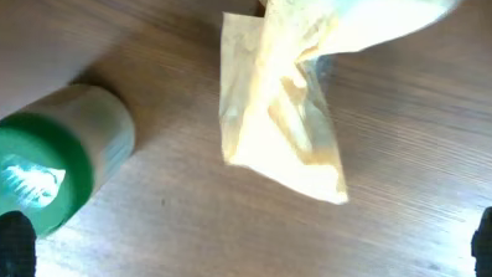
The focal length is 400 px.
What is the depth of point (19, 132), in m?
0.20
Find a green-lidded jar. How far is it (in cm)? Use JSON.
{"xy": [37, 160], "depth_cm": 20.5}
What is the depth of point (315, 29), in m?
0.20
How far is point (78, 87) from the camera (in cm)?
26.9
